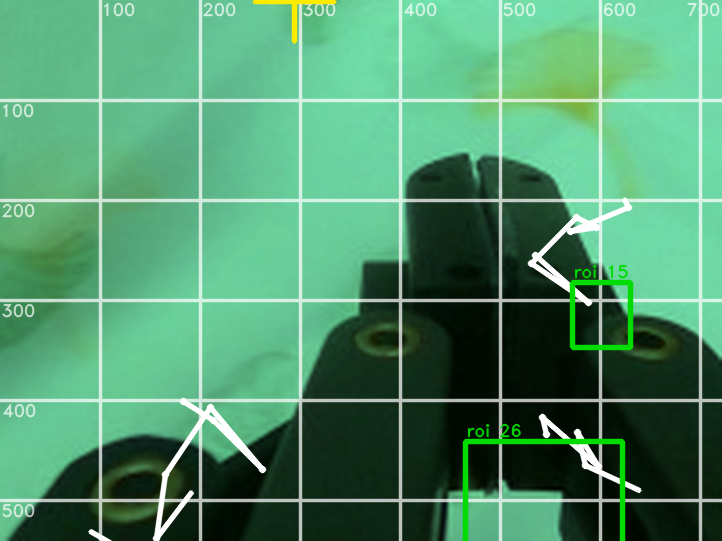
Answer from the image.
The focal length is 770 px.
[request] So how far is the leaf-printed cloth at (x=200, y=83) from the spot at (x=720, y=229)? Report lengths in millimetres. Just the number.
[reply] 146
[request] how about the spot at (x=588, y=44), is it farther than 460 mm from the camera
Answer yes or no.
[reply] no
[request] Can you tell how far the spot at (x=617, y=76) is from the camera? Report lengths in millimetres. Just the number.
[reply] 207
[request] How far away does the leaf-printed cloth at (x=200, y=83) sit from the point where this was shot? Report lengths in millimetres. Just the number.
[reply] 224
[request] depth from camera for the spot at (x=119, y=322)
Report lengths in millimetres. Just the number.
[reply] 186
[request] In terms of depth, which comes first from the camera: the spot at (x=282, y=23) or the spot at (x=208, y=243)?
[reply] spot at (x=208, y=243)
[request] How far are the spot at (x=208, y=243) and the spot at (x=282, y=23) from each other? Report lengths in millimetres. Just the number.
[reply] 80
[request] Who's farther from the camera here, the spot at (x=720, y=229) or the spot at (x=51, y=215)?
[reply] spot at (x=51, y=215)
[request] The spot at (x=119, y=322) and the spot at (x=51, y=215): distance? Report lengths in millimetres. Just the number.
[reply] 40
